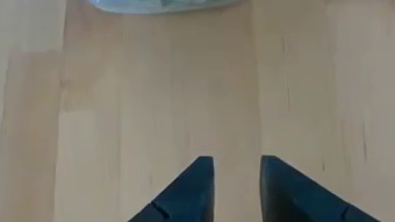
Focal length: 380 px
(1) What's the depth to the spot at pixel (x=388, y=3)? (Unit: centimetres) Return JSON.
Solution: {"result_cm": 24.0}
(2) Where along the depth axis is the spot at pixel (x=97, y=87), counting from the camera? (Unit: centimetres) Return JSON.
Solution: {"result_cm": 26.8}
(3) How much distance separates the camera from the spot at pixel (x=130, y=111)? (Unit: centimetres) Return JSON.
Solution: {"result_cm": 25.8}
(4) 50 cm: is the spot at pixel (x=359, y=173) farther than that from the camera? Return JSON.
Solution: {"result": false}
